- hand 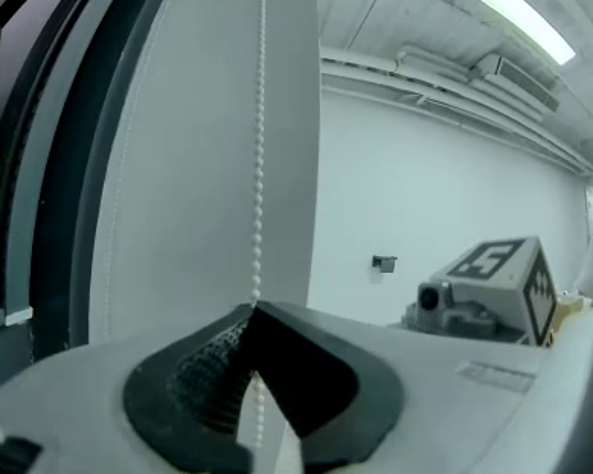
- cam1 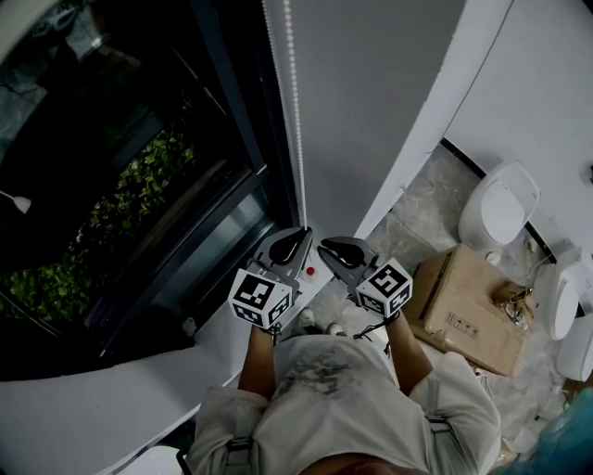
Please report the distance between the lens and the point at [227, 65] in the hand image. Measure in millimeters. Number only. 209
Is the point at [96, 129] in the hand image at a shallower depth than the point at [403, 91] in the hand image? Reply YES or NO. YES
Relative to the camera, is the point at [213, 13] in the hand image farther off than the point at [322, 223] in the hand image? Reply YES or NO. NO
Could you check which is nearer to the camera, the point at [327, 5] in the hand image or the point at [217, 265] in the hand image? point at [217, 265] in the hand image
